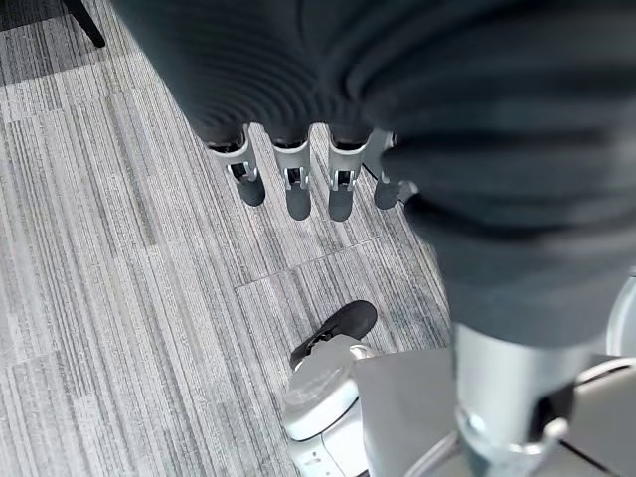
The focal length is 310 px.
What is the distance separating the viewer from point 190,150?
59.9 cm

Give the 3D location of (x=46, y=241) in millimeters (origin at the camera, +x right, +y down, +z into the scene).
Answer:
(-484, -24, 542)

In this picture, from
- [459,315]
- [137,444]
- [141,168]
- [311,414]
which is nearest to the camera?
[459,315]

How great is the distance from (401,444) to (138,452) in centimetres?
52.3

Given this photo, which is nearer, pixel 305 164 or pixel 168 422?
pixel 305 164

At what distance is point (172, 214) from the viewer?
573 mm

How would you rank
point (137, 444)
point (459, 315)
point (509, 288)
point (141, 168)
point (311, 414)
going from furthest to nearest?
point (141, 168)
point (137, 444)
point (311, 414)
point (459, 315)
point (509, 288)

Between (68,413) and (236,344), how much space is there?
0.278 meters

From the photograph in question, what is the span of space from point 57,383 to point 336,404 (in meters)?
0.517

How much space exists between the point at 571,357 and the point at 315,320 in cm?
50.2

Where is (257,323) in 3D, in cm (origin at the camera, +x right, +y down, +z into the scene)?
(-12.0, 12.1, 55.5)

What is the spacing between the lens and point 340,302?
576 millimetres

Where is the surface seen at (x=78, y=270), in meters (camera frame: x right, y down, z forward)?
(-0.425, 0.026, 0.539)

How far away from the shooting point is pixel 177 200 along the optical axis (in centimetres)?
57.9

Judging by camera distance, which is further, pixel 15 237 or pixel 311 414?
pixel 15 237

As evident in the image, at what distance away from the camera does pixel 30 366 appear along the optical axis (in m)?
0.505

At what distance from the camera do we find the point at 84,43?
24.55 inches

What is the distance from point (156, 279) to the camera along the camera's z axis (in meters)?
0.550

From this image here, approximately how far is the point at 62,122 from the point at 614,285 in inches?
31.58

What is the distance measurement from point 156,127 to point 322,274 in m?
0.426

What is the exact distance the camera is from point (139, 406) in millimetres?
512

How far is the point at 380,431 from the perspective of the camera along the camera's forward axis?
0.182 metres
